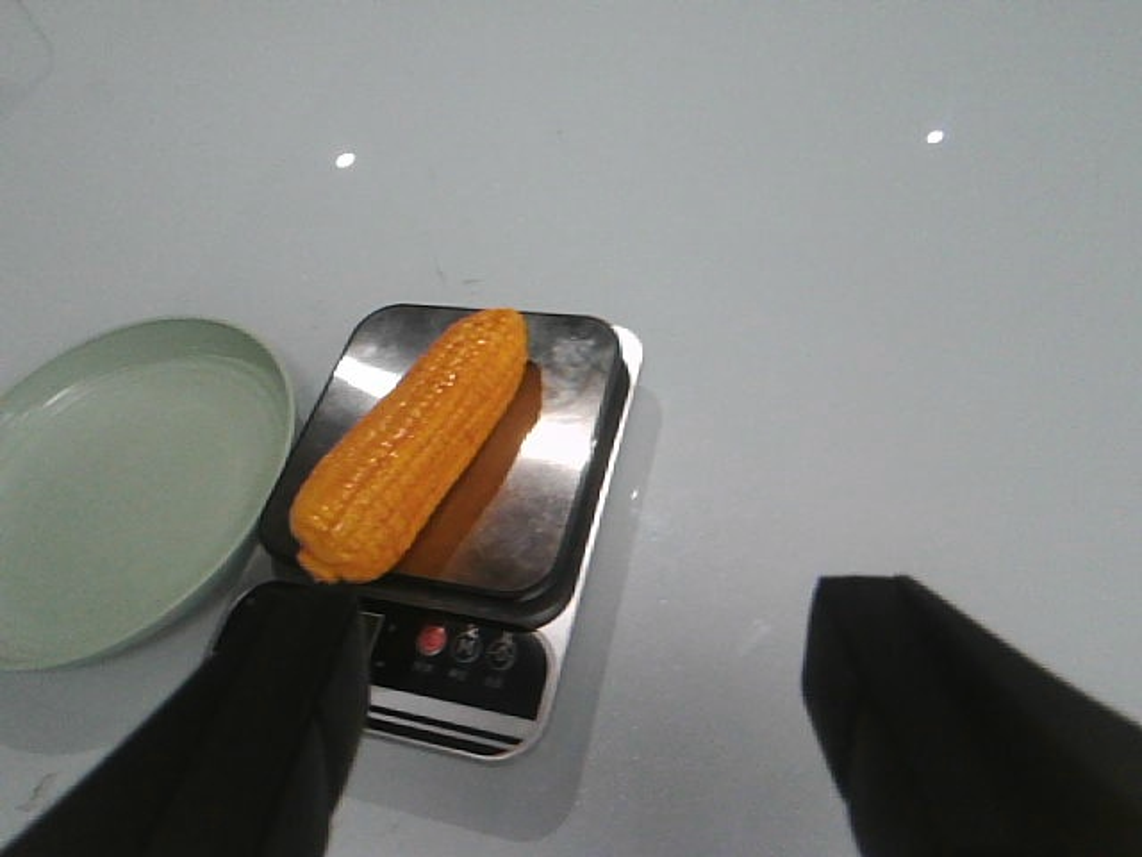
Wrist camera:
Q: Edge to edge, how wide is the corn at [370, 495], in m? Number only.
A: 0.043
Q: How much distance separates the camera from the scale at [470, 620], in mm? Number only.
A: 347
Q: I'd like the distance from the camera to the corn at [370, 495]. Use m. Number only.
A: 0.325
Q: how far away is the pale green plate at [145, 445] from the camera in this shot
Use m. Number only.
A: 0.459
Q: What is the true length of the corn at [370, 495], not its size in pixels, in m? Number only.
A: 0.135
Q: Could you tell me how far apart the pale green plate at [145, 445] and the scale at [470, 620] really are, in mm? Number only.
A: 222
